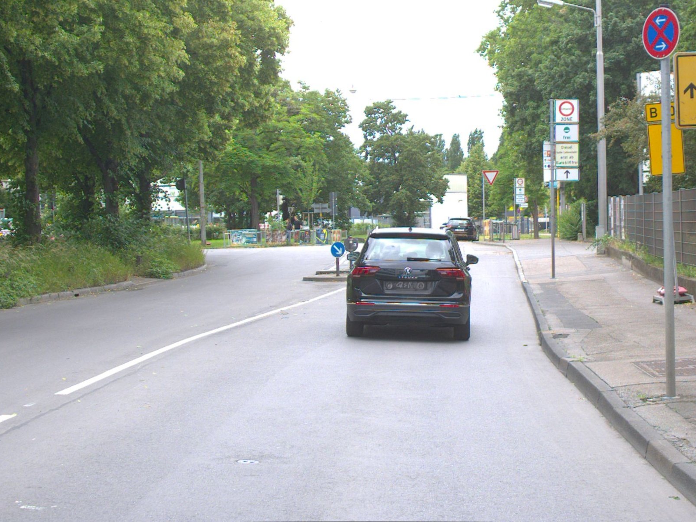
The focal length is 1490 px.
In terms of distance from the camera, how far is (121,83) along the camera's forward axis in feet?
136

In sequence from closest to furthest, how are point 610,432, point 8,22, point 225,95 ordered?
point 610,432, point 8,22, point 225,95

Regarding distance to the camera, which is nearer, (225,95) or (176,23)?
(176,23)

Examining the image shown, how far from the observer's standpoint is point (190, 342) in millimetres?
19772

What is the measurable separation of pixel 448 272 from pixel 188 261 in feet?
83.1

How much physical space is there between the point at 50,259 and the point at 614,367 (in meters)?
19.3

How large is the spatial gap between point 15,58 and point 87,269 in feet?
17.0

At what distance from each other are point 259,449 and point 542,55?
7050cm

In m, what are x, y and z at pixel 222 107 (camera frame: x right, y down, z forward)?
(-4.32, -5.24, 51.12)

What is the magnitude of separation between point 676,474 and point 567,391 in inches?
212

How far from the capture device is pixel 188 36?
3887cm

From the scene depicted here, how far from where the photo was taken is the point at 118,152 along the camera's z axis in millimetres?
52451

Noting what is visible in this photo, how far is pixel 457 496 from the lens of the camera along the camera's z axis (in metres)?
8.76

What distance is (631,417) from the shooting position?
1186 centimetres

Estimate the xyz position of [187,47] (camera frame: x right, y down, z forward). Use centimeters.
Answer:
(-387, -510, 3588)

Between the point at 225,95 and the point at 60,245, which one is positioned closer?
the point at 60,245

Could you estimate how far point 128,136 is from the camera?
44618 mm

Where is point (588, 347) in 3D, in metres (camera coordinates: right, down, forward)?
(3.03, 1.09, 18.79)

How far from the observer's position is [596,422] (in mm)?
12483

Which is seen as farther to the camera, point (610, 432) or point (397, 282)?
point (397, 282)

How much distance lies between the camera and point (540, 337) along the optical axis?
22529mm

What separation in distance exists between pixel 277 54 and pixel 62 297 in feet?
54.7

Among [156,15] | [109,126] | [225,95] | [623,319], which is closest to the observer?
[623,319]
